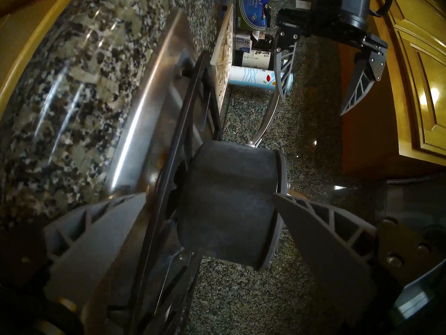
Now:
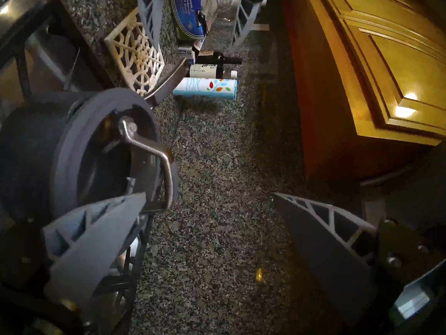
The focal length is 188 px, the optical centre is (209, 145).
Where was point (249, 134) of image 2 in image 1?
[295, 125]
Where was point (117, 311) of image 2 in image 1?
[192, 277]
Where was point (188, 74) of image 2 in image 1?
[241, 62]
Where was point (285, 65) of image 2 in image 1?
[332, 53]
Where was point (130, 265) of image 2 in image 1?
hidden
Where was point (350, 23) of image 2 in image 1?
[403, 36]
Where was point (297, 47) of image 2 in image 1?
hidden
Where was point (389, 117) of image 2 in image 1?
[424, 142]
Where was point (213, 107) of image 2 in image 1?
[262, 94]
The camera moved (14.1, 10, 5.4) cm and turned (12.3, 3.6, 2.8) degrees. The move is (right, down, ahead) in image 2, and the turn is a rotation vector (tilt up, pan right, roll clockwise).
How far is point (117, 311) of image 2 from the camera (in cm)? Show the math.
In image 1: (192, 277)
Lens distortion: too large to triangulate
Depth ≈ 33.2 cm
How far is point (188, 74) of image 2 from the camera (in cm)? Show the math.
In image 1: (241, 62)
Lens distortion: small
Corrected for the turn = (241, 62) rotated by (-12.3, -3.6, -2.8) degrees = (224, 106)
Parallax in x = 224 - 188 = 36 px
Pixels from centre = 224 - 209 = 15 px
Depth = (focal length · move right - pixels from centre · move ahead) / parallax = (188 · 14.1 - 15 · 5.4) / 36 = (2650.8 - 81) / 36 = 2569.8 / 36 = 71.4 cm
